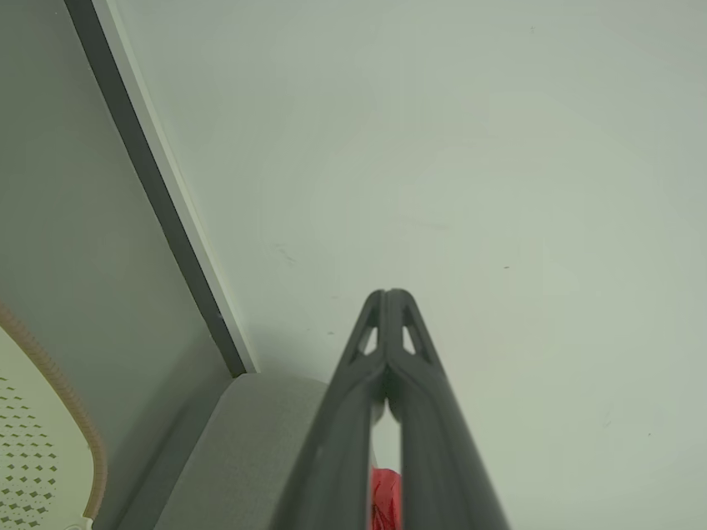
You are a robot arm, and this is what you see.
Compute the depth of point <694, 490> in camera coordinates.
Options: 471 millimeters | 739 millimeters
739 millimeters
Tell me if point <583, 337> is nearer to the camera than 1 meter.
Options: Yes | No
Yes
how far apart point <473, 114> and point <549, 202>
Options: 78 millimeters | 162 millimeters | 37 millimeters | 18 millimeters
162 millimeters
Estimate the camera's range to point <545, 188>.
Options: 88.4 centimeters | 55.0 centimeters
55.0 centimeters
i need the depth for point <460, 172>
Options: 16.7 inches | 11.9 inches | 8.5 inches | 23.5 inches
23.5 inches
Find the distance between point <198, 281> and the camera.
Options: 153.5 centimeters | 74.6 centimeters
74.6 centimeters
